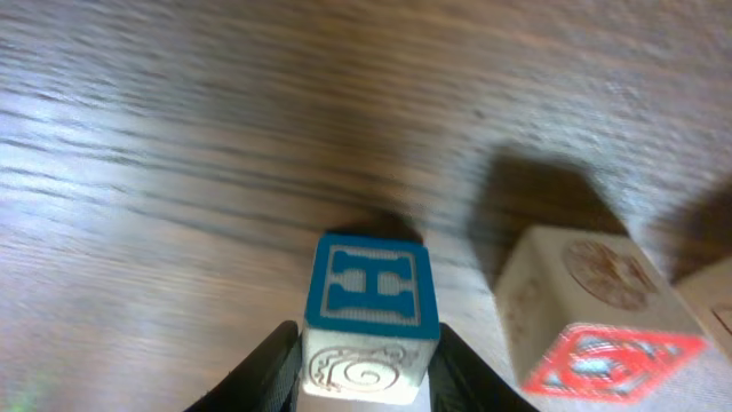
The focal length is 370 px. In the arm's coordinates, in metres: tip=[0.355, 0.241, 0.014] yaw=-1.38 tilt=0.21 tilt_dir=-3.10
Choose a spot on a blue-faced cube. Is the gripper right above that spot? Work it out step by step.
Blue-faced cube: at (372, 324)
Spot straight below the gripper: (361, 340)
Error right in the image ≈ 0.003 m
Error up in the image ≈ 0.015 m
Image right, in the arm's axes = (cos(yaw), sin(yaw)) = (cos(-1.38), sin(-1.38)) = (0.190, -0.982)
Image up, in the arm's axes = (-sin(yaw), cos(yaw)) = (0.982, 0.190)
Move = error right * image right + error up * image up = 0.003 * (0.190, -0.982) + 0.015 * (0.982, 0.190) = (0.015, 0.000) m
Goal = tip + move = (0.355, 0.241) + (0.015, 0.000) = (0.370, 0.241) m
Length of the move = sqrt(0.015^2 + 0.000^2) = 0.015 m
Lined up (within 0.02 m)? 0.015 < 0.02, so yes
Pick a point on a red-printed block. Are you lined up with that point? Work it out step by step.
Red-printed block: at (606, 364)
Spot straight below the gripper: (361, 340)
Error right in the image ≈ 0.056 m
Error up in the image ≈ 0.006 m (measured in the arm's xy plane; from this camera angle, the point appears below the landing spot)
Image right, in the arm's axes = (cos(yaw), sin(yaw)) = (cos(-1.38), sin(-1.38)) = (0.190, -0.982)
Image up, in the arm's axes = (-sin(yaw), cos(yaw)) = (0.982, 0.190)
Move = error right * image right + error up * image up = 0.056 * (0.190, -0.982) + 0.006 * (0.982, 0.190) = (0.017, -0.054) m
Goal = tip + move = (0.355, 0.241) + (0.017, -0.054) = (0.372, 0.187) m
Length of the move = sqrt(0.017^2 + (-0.054)^2) = 0.057 m
Lined up (within 0.02 m)? 0.057 >= 0.02, so no
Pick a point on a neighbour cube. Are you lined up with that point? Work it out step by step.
Neighbour cube: at (603, 332)
Spot straight below the gripper: (361, 340)
Error right in the image ≈ 0.051 m
Error up in the image ≈ 0.018 m
Image right, in the arm's axes = (cos(yaw), sin(yaw)) = (cos(-1.38), sin(-1.38)) = (0.190, -0.982)
Image up, in the arm's axes = (-sin(yaw), cos(yaw)) = (0.982, 0.190)
Move = error right * image right + error up * image up = 0.051 * (0.190, -0.982) + 0.018 * (0.982, 0.190) = (0.027, -0.047) m
Goal = tip + move = (0.355, 0.241) + (0.027, -0.047) = (0.382, 0.194) m
Length of the move = sqrt(0.027^2 + (-0.047)^2) = 0.054 m
Lined up (within 0.02 m)? 0.054 >= 0.02, so no
